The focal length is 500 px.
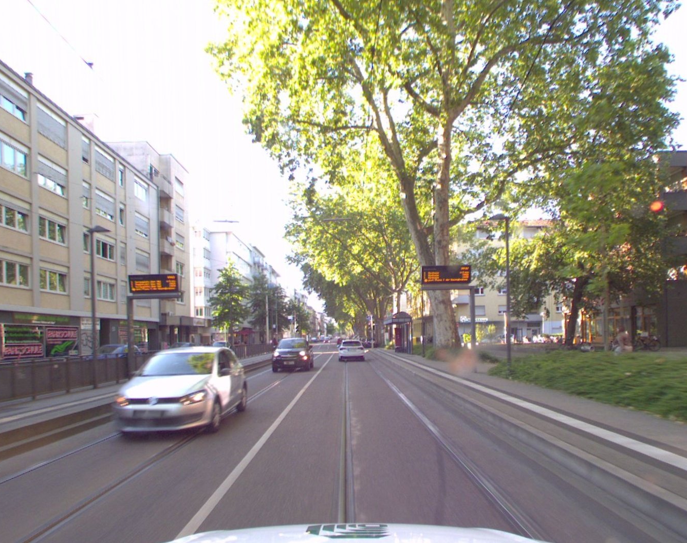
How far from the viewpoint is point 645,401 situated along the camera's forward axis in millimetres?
7652

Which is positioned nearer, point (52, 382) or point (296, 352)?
point (52, 382)

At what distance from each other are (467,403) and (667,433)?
12.5 ft

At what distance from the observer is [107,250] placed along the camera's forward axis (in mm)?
34754

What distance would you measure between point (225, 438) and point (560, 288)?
36.8 m

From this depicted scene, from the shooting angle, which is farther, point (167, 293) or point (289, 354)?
point (289, 354)

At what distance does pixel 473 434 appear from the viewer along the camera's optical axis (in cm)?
724

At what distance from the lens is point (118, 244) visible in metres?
36.3

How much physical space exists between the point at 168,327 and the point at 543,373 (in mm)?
38518

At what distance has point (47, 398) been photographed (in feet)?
38.4

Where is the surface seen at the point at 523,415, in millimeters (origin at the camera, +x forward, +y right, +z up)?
(7055, 2617, -2069)

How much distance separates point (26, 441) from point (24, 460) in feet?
2.31

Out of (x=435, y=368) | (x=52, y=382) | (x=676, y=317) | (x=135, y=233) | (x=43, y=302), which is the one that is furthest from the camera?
(x=135, y=233)

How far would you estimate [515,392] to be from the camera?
33.0ft

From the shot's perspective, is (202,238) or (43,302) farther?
(202,238)

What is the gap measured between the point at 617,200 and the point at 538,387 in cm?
421

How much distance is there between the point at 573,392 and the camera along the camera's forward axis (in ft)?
32.3

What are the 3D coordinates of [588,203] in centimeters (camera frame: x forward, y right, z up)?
(1051, 501, 132)

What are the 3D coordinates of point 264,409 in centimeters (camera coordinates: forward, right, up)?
(1071, -174, -301)

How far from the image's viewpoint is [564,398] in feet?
29.9

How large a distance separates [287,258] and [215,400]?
6877 centimetres

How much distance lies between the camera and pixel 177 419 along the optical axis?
7.91 m

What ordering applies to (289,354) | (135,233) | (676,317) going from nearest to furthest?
1. (289,354)
2. (676,317)
3. (135,233)
